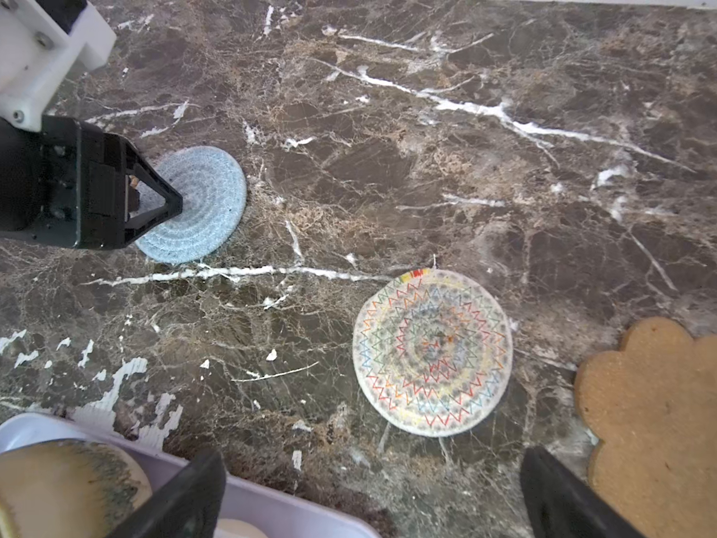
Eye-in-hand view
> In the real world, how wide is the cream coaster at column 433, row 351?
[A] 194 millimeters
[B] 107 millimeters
B
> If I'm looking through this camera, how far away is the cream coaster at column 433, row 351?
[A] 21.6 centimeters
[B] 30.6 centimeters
A
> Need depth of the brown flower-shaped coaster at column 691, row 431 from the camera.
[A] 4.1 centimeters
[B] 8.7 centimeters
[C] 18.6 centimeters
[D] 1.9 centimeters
C
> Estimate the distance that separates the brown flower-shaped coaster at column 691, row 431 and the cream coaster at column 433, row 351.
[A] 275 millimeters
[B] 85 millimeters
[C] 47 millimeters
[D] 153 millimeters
D
